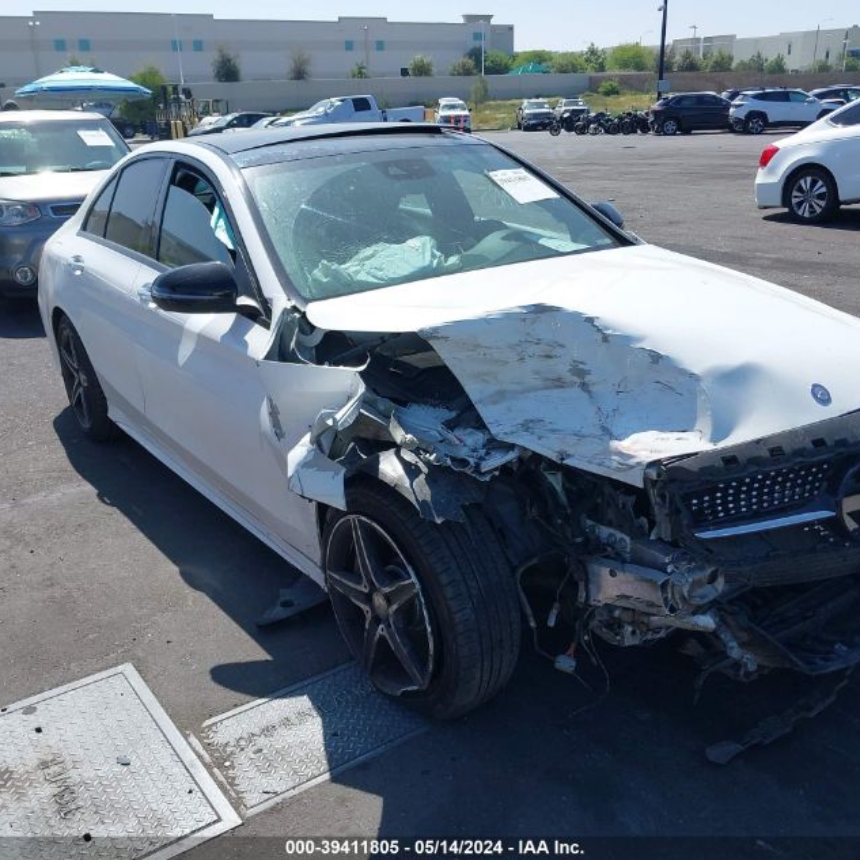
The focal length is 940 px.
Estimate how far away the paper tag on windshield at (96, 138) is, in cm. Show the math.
Edge pixels: (76, 132), (116, 144)
Actual size ~ 46.0 cm
Size in the image = sqrt((116 - 76)**2 + (144 - 132)**2) = 42 px
Distance = focal length * actual size / size in the image = 940 * 46.0 / 42 = 1029.5 cm
